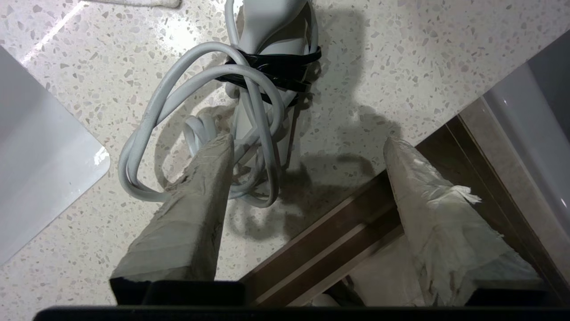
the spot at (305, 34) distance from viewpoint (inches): 7
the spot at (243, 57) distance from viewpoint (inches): 6
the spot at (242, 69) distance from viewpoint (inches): 6
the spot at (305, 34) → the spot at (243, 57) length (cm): 4
